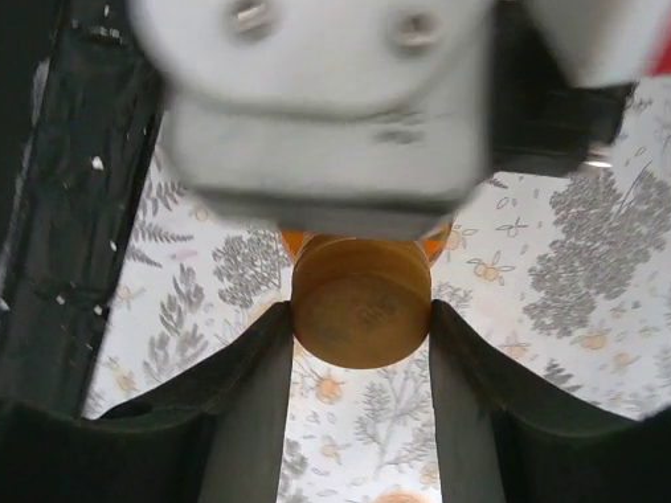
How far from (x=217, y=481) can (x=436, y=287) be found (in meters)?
0.286

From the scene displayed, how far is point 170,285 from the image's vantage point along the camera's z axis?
34.4 centimetres

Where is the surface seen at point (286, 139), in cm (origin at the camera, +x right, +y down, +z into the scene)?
(-0.6, -1.4, 6.4)

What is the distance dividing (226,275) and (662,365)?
31.7 cm

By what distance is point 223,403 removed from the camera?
80mm

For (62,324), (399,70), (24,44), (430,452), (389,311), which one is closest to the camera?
(399,70)

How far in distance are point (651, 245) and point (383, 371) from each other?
0.205 metres

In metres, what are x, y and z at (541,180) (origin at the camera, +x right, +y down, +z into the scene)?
(0.136, -0.047, 0.333)

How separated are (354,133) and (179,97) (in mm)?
22

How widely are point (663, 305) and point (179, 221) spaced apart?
13.27 inches

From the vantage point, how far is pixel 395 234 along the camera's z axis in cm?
7.8

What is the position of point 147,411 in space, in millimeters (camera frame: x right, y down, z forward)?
(-26, 22, 74)

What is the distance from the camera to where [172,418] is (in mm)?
69

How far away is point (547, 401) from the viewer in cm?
7.7

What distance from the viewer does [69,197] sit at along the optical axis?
1.093 ft

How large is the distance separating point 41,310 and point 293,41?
0.347 meters

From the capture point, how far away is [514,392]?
0.268ft

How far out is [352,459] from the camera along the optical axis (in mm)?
374

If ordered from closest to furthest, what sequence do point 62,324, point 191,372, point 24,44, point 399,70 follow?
1. point 399,70
2. point 191,372
3. point 24,44
4. point 62,324

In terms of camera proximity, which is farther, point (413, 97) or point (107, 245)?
point (107, 245)

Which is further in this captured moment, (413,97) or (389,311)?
(389,311)

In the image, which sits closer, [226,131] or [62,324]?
[226,131]

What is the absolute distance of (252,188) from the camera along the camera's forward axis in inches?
2.57
